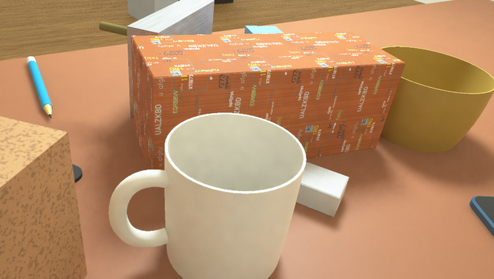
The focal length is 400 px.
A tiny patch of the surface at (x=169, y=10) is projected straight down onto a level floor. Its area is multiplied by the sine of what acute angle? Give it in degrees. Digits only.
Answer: 90
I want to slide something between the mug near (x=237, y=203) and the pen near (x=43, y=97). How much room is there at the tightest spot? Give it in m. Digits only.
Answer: 0.179
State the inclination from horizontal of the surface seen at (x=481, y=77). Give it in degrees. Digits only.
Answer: 89
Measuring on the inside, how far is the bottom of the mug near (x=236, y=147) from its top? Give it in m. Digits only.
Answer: 0.080
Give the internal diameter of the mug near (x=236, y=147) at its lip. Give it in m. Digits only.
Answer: 0.080
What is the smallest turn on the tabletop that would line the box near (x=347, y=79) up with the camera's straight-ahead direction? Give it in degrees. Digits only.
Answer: 62
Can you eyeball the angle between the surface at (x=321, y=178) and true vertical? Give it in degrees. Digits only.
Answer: 90
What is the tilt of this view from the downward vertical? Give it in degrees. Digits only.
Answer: 58
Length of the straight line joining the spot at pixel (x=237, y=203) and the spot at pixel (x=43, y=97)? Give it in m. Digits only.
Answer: 0.290
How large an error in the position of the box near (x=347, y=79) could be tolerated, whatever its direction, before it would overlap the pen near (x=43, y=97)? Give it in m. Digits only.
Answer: 0.077
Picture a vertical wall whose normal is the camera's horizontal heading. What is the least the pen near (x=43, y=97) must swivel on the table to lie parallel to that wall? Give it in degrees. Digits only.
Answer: 60
